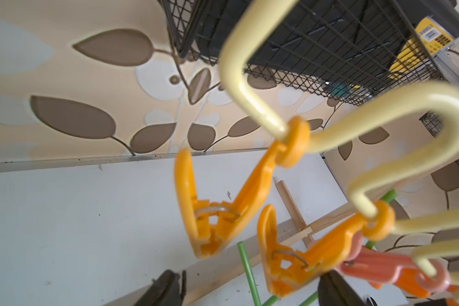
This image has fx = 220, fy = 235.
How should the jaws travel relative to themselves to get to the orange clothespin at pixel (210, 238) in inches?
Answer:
left by 1, then up by 1, then back by 0
